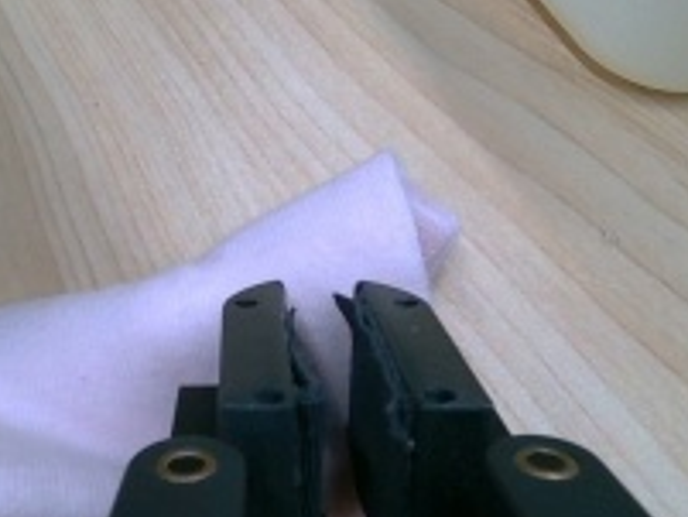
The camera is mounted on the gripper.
- what depth is the spot at pixel (x=679, y=234) at
- Around 16.5 cm.
- Tell me how far it is between the spot at pixel (x=97, y=422) and the spot at pixel (x=624, y=11).
- Straight line: 14.6 cm.
- Camera-to-spot at pixel (x=142, y=217) range?
- Roughly 14.5 cm from the viewpoint.
- In this picture, how far from the camera is the spot at pixel (x=39, y=101)?
- I'd estimate 15.7 cm.
- At what distance from the camera does the spot at pixel (x=624, y=11) appear?
- About 17.5 cm.
